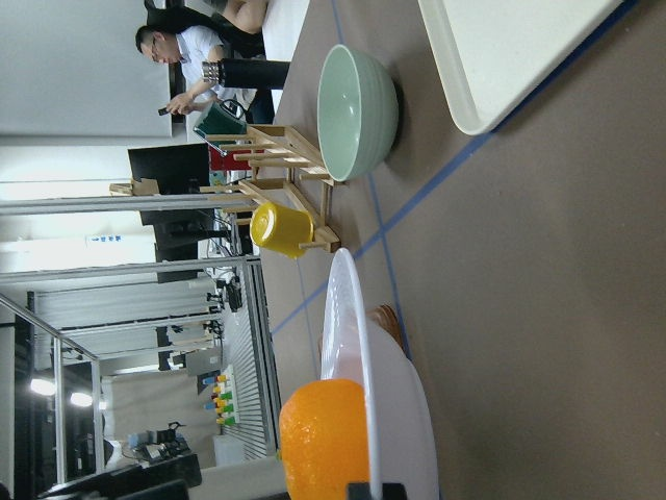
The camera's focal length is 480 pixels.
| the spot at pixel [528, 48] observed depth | 31.1 cm |
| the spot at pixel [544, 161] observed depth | 31.1 cm |
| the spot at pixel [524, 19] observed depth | 31.1 cm |
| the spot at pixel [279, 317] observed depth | 115.5 cm |
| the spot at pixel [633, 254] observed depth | 25.5 cm |
